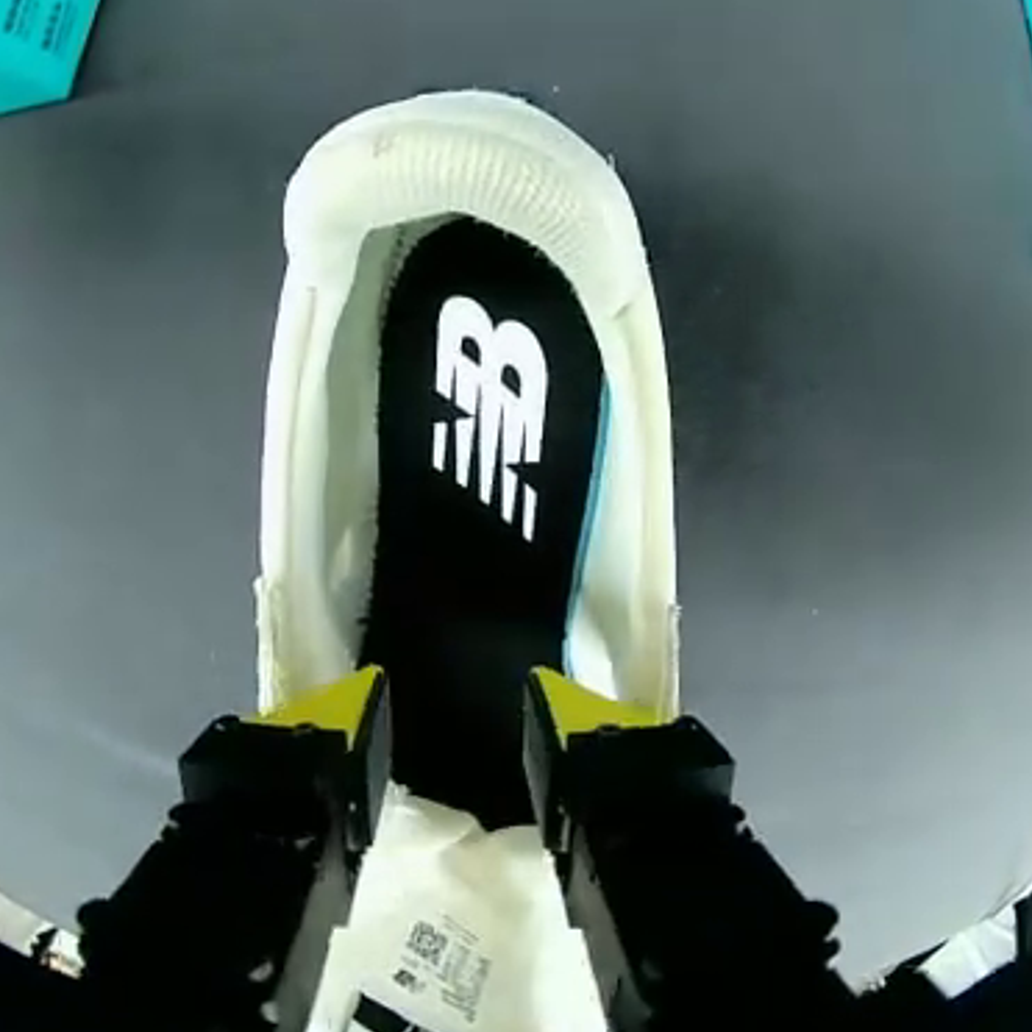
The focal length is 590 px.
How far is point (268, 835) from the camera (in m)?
0.067
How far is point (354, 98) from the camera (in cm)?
15.7
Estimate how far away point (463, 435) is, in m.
0.146
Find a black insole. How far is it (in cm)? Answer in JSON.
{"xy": [488, 349], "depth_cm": 13.8}
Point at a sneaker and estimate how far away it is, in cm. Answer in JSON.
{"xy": [468, 516], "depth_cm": 15.1}
